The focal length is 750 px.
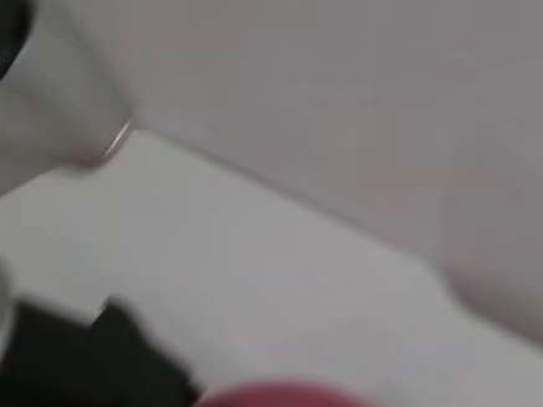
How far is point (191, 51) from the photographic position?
2.045ft

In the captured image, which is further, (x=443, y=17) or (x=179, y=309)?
(x=179, y=309)

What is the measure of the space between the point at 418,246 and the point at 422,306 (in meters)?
0.044

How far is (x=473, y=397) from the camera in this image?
18.87 inches

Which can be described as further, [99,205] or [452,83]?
[99,205]

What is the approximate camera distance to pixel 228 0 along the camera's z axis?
0.554 meters

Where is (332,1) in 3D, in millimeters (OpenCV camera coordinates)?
(39, -131, 479)

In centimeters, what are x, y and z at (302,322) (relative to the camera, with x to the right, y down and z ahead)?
(2.3, 8.6, 55.0)

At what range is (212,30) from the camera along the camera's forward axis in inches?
23.12

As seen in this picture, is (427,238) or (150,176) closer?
(427,238)

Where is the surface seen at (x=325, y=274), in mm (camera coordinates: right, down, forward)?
(42, 55, 585)

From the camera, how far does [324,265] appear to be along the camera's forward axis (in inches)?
23.31

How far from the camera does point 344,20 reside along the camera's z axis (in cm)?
48.1

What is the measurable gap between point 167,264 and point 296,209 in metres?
0.117

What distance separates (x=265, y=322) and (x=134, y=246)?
0.498ft

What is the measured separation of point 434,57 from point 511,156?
7.6cm

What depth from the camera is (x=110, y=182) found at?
72.8cm

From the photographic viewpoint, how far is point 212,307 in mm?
574

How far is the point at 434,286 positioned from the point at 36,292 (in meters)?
0.313

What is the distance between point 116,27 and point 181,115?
0.096 meters

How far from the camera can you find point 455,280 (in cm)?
54.4
